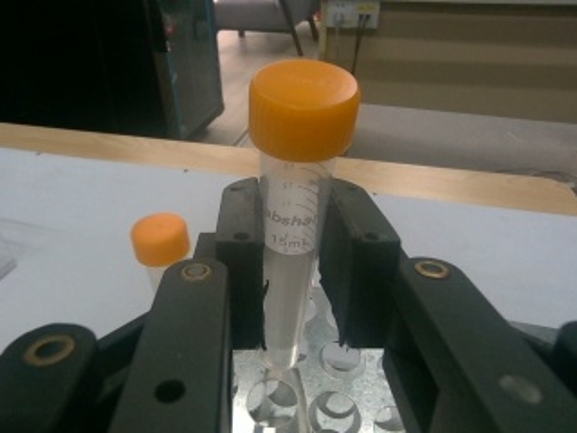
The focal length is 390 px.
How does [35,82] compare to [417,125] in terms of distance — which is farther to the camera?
[417,125]

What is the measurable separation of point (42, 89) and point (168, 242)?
4.488 ft

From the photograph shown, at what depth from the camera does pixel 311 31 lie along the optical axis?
3.729m

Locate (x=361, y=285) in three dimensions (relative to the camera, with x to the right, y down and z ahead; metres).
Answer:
(0.014, 0.014, 0.078)

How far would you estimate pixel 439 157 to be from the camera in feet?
6.014

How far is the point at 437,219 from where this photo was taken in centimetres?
35.5

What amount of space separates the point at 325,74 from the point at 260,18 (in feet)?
11.451

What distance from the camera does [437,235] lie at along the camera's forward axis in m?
0.337

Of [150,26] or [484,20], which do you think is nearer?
[484,20]

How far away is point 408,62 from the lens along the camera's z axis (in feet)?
4.520

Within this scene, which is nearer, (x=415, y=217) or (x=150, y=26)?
(x=415, y=217)

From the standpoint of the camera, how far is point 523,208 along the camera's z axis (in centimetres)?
39.9

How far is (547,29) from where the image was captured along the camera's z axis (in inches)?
47.65

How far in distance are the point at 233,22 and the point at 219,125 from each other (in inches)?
57.00

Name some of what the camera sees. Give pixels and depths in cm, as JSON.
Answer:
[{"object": "orange cap", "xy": [302, 109], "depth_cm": 6.0}]

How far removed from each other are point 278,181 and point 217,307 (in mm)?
25

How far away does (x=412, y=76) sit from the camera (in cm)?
140.0

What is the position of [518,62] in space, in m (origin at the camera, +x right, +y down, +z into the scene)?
(0.726, -0.489, 1.283)
